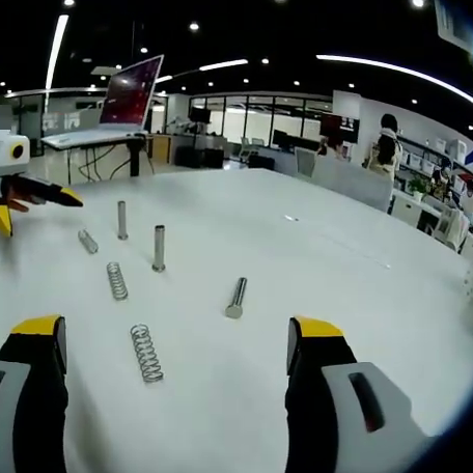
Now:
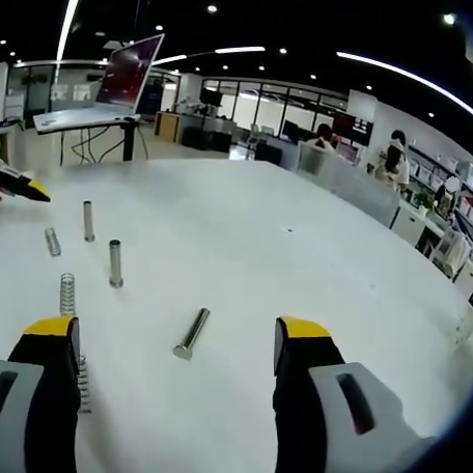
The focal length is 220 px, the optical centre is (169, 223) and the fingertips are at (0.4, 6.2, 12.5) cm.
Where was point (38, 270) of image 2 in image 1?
[78, 267]
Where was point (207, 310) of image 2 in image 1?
[245, 279]
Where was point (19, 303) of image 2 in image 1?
[66, 294]
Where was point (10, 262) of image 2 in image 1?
[49, 262]
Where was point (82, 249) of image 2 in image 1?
[118, 246]
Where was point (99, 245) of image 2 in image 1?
[133, 242]
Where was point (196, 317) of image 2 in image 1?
[237, 284]
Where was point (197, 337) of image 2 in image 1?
[242, 300]
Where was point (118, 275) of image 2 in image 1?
[161, 260]
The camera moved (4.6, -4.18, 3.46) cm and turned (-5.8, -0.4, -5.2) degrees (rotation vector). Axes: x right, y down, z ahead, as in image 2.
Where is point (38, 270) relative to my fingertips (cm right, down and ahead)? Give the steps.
Match in image 1: (78, 267)
Lens distortion: too large to triangulate
Depth ≈ 23.4 cm
Right of the camera ≈ -16.3 cm
Down from the camera ≈ 5.9 cm
From the fingertips = (right, down, depth) - fingertips = (-16.3, 5.9, 23.4) - (0.4, 6.2, 12.5) = (-16.7, -0.3, 10.9) cm
If I closed now, would that point be between the fingertips? no
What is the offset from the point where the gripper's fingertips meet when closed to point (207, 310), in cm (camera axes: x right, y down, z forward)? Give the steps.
Match in image 1: (245, 279)
Lens distortion: small
Without the rotation = (245, 279) rotated by (5.8, 0.4, 5.2) degrees = (241, 262)
Disparity in y = 262 - 310 = -48 px
Pixels from centre = 262 - 223 = 39 px
Depth = (focal length · move down - pixels from centre · move ahead) / disparity = (220 · (-4.18) - 39 · 3.46) / (-48) = (-919.6 - 134.94) / (-48) = -1054.54 / (-48) = 22.0 cm
Right of the camera ≈ 4.2 cm
Down from the camera ≈ 9.5 cm
From the fingertips = (right, down, depth) - fingertips = (4.2, 9.5, 22.0) - (0.4, 6.2, 12.5) = (3.8, 3.3, 9.5) cm
If I closed now, would that point be between the fingertips? no
